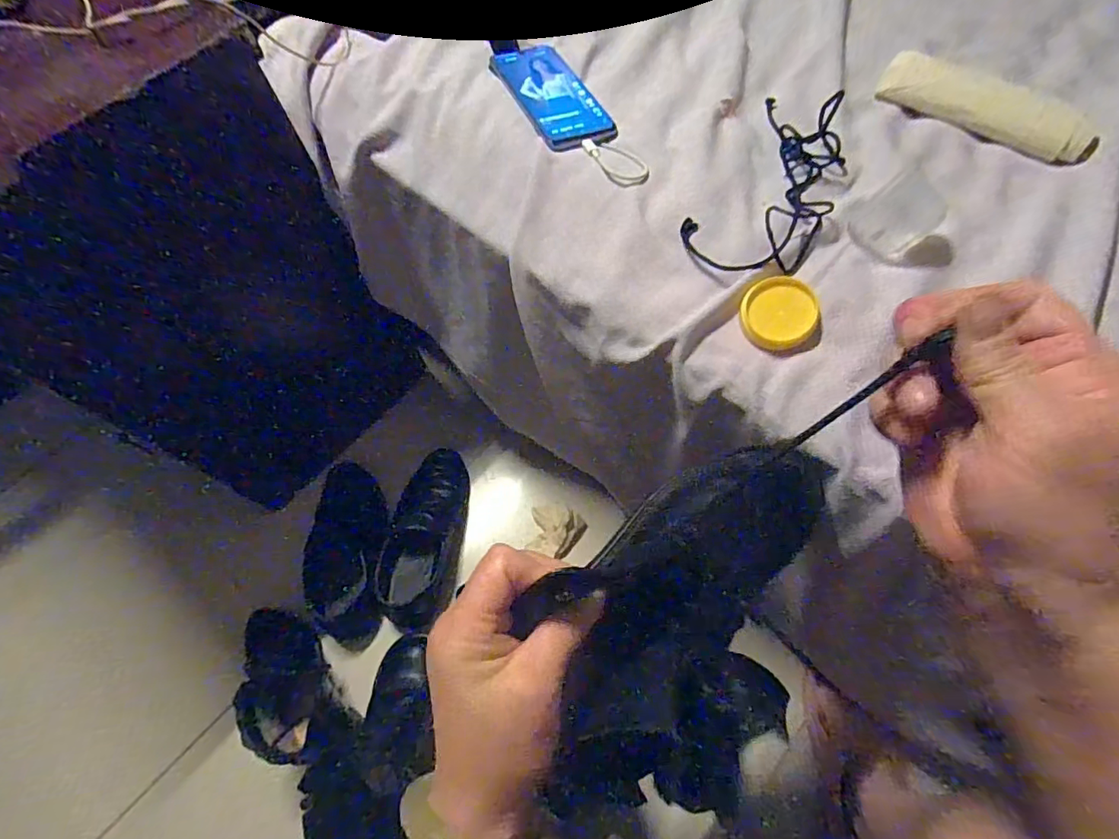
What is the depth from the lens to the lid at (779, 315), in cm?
40.6
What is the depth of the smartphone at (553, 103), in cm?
52.6
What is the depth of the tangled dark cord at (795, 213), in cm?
45.0
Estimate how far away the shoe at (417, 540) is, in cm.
84.7
